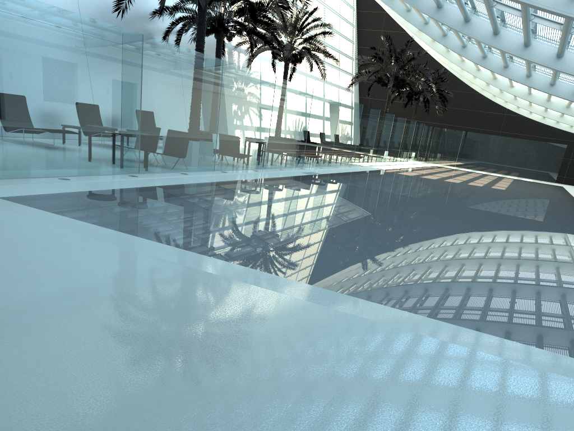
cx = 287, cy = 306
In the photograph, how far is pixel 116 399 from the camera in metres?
2.51

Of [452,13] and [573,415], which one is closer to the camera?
[573,415]

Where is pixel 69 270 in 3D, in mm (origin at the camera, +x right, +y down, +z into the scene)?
(-1881, -314, 4231)

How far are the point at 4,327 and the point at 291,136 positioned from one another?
14555 mm

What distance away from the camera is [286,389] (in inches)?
112

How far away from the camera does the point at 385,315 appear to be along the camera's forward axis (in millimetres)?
4334

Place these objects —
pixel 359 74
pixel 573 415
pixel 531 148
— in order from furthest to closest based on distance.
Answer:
1. pixel 531 148
2. pixel 359 74
3. pixel 573 415

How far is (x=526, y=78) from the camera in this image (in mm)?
19482

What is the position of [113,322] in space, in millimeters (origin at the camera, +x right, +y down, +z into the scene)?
(-1194, 113, 3363)

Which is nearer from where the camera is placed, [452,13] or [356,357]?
[356,357]

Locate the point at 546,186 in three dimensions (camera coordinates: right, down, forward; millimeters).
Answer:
(16441, -7618, 30926)

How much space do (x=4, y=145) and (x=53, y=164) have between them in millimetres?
944

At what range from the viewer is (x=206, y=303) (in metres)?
3.93

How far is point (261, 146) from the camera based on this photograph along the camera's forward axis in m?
14.7

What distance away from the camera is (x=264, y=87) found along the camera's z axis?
1394 cm

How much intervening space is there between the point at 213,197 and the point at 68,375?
6942mm

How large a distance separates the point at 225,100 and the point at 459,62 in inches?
731

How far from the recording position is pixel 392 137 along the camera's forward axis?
1083 inches

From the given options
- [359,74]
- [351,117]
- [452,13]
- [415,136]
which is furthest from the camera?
[415,136]

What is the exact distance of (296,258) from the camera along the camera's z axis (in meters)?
5.80

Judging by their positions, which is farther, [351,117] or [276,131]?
[351,117]

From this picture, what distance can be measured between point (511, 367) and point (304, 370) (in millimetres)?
1609

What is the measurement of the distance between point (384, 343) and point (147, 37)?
29.0 ft
